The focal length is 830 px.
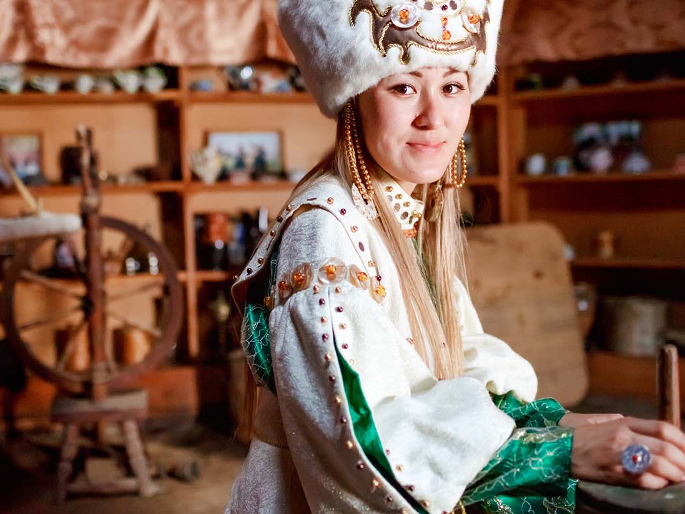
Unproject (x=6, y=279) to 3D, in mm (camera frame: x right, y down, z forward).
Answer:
(-1455, 97, 3523)

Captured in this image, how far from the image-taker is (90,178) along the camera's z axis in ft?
11.1

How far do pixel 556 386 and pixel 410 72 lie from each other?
3172 mm

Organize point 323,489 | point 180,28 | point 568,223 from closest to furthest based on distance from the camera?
point 323,489 < point 180,28 < point 568,223

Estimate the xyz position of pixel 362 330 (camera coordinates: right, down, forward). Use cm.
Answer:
(2, 9, 100)

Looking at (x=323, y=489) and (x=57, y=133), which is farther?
(x=57, y=133)

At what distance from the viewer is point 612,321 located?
4397 mm

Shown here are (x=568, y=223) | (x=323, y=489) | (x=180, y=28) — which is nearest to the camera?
(x=323, y=489)

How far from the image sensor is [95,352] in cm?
336

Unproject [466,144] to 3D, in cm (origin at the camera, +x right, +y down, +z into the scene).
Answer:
(71, -64, 477)

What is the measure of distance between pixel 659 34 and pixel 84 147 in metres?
2.76

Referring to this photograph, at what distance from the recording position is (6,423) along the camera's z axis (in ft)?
13.5

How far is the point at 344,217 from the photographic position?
112cm

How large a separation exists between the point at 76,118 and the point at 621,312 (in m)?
3.10

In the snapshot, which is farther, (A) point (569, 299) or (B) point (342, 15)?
(A) point (569, 299)

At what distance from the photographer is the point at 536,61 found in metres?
4.90

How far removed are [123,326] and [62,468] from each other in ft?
4.38

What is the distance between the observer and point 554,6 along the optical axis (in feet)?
14.2

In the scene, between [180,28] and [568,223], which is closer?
[180,28]

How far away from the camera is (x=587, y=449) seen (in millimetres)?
962

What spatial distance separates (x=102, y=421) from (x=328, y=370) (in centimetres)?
290

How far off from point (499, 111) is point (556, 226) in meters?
0.80

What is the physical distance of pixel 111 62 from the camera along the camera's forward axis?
3.93 m
